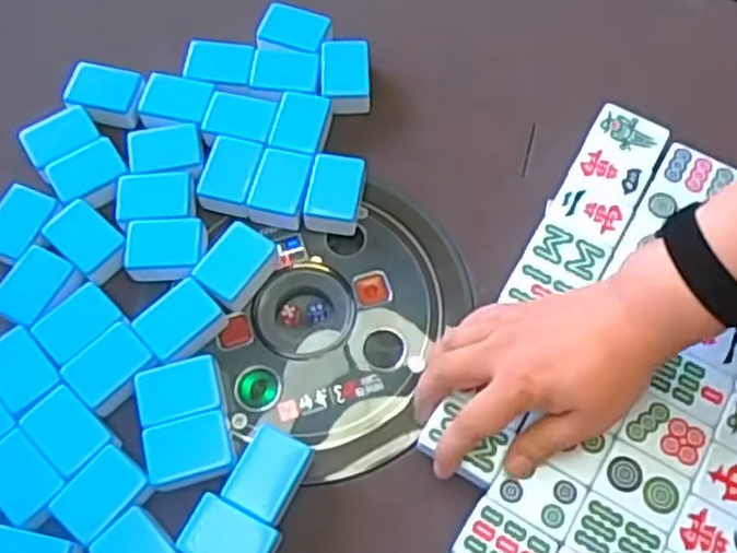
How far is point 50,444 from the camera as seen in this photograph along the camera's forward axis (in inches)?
18.80

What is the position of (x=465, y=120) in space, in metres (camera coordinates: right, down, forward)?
(0.077, -0.124, 0.607)

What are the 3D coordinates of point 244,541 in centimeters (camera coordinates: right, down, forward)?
(-7.4, 15.8, 45.6)

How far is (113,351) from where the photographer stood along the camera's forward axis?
502 millimetres

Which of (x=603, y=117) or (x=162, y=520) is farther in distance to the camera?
(x=603, y=117)

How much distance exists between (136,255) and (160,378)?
95mm

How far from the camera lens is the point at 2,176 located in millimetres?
840

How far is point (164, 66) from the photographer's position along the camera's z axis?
0.90 m

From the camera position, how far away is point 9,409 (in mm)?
485

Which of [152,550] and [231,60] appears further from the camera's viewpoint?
[231,60]

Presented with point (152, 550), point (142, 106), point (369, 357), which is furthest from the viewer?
point (142, 106)

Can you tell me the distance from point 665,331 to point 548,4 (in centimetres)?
54.9

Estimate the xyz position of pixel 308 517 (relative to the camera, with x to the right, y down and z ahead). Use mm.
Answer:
(-39, 157, 497)

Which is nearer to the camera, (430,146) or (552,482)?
(552,482)

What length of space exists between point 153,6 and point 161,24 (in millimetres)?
22

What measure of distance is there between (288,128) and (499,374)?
0.25m

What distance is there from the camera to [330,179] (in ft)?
1.82

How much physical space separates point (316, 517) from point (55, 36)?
0.62 m

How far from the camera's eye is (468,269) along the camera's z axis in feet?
1.80

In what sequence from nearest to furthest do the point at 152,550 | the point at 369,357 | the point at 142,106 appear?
the point at 152,550 < the point at 369,357 < the point at 142,106

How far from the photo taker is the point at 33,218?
21.14 inches

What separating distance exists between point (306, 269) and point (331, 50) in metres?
0.18

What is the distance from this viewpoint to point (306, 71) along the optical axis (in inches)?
23.17
